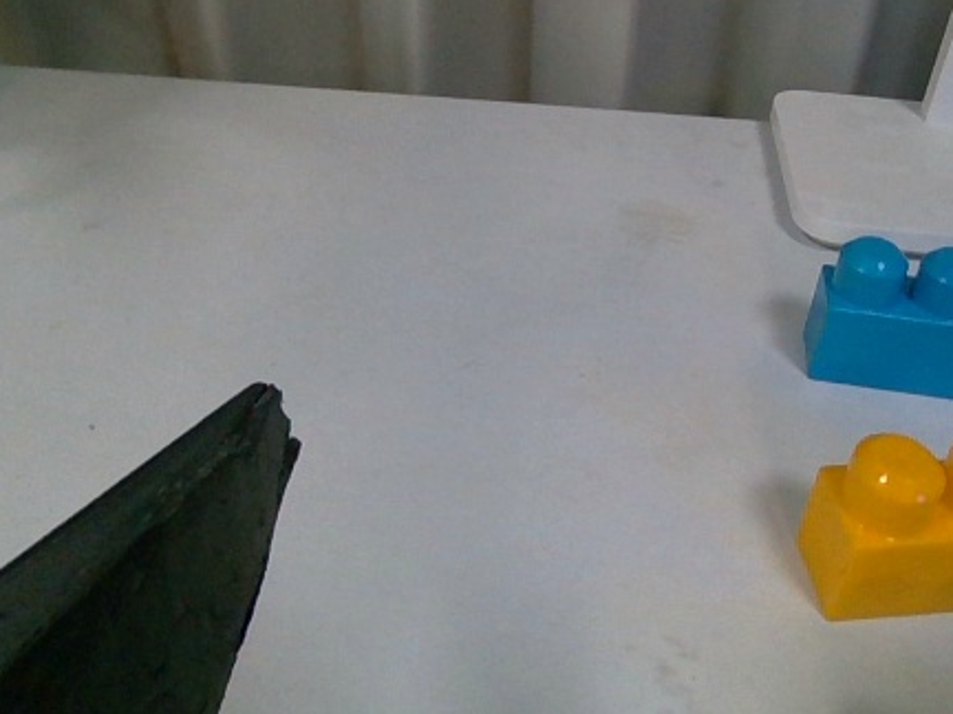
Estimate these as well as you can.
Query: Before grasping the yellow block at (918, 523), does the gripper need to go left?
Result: Nope.
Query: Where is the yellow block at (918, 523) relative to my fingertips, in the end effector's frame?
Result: Right 95 mm / down 130 mm / forward 104 mm.
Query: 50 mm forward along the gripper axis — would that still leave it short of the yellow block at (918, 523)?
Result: Yep.
